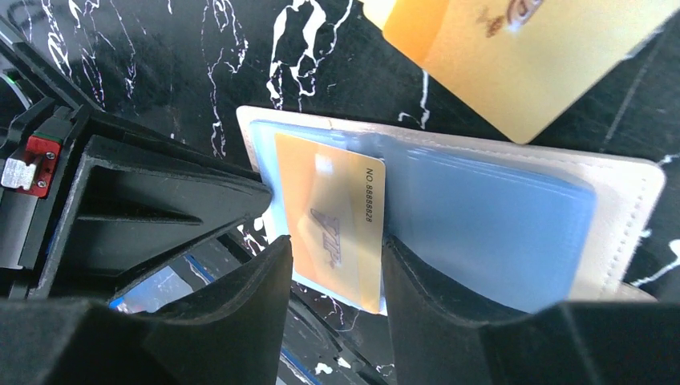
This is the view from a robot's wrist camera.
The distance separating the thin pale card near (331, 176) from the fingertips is 2.7 centimetres.
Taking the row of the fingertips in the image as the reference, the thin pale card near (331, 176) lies above it.
